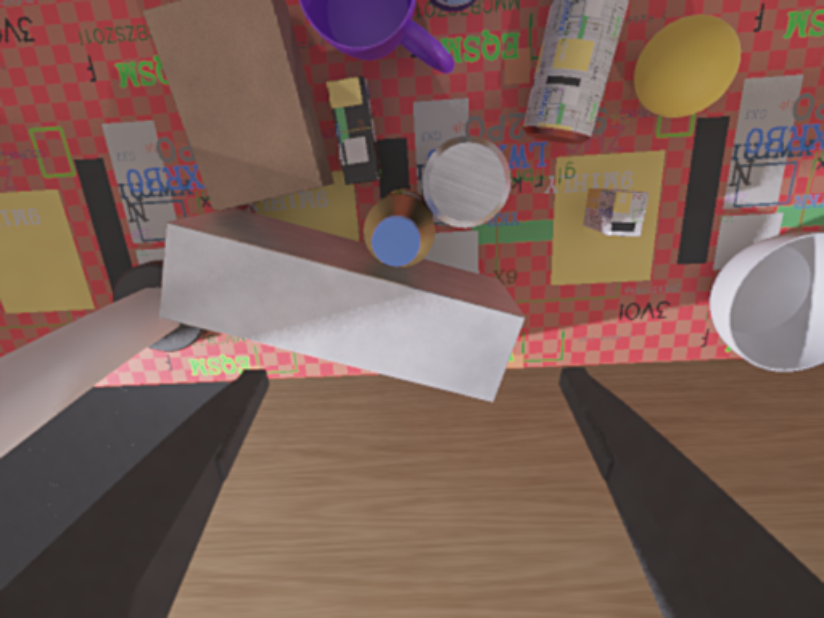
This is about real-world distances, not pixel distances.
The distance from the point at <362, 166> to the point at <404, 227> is 12 centimeters.
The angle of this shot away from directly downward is 18 degrees.
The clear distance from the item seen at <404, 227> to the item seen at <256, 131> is 4 centimeters.
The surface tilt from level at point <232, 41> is 0 degrees.
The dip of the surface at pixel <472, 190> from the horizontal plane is 0 degrees.
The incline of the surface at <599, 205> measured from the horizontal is 90 degrees.
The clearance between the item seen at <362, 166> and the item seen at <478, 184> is 4 centimeters.
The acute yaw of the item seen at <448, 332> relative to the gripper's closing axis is 15 degrees.
